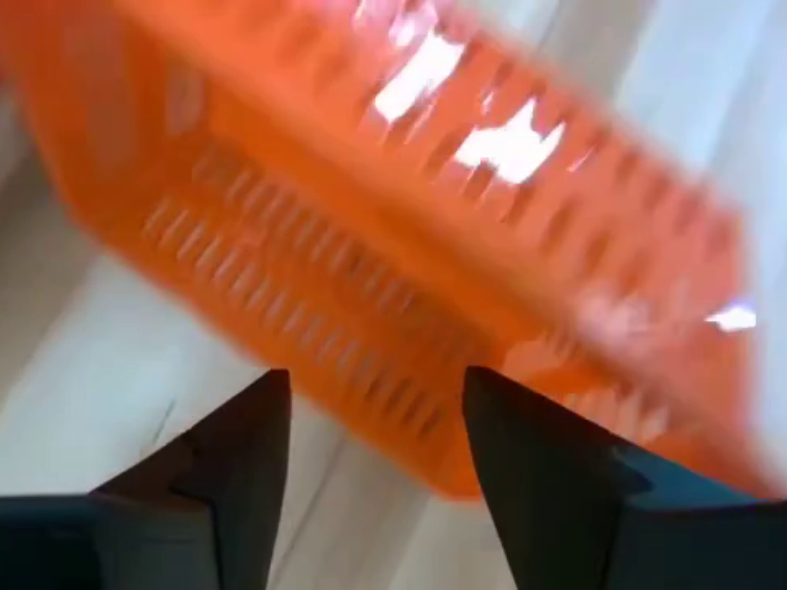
### How far must I push the gripper forward so the fingertips line up with the slotted orange plastic basket @ (371, 246)?
A. 11 cm
B. 7 cm
C. 4 cm
D. 3 cm
B

